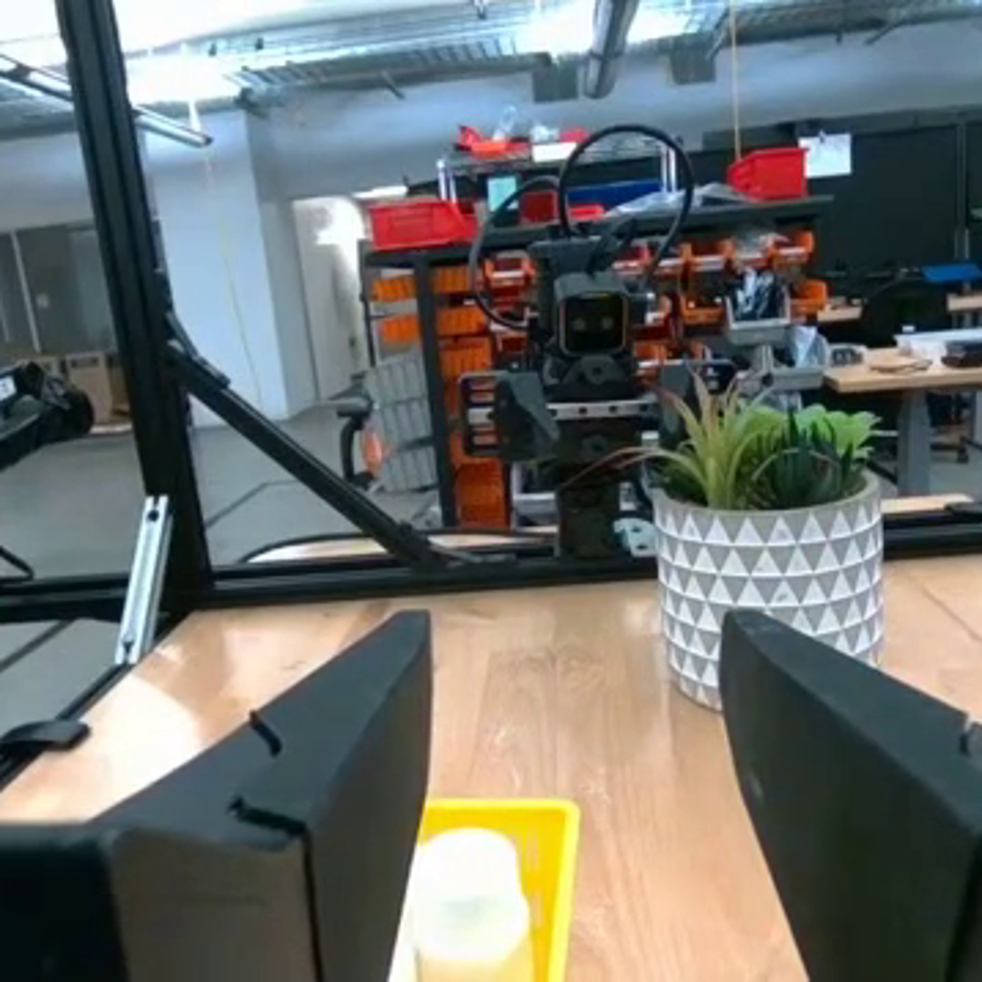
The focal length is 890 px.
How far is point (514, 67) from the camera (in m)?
4.732
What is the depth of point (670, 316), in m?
2.179
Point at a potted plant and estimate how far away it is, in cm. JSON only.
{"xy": [766, 492], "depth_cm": 49.3}
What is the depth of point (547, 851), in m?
0.378
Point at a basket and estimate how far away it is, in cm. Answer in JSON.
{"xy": [541, 821], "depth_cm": 38.7}
